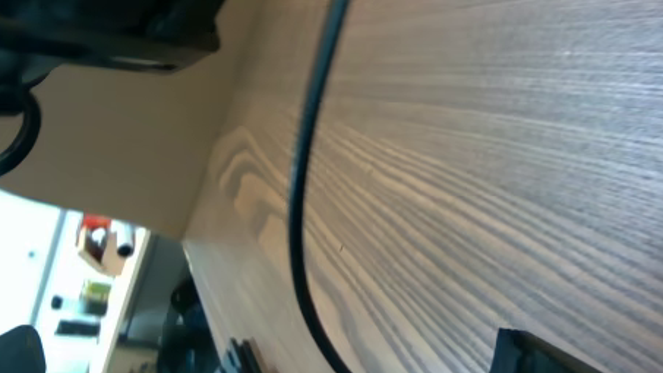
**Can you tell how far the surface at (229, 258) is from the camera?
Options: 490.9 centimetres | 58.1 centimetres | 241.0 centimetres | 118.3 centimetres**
58.1 centimetres

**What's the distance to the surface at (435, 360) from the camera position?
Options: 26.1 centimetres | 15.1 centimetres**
26.1 centimetres

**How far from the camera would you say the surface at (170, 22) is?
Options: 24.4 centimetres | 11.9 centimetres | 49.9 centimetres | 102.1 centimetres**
11.9 centimetres

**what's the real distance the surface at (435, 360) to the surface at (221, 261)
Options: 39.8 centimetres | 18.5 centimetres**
39.8 centimetres

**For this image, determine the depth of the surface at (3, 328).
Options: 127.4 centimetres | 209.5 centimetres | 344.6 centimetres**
209.5 centimetres

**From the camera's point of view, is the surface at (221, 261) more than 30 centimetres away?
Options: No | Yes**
Yes

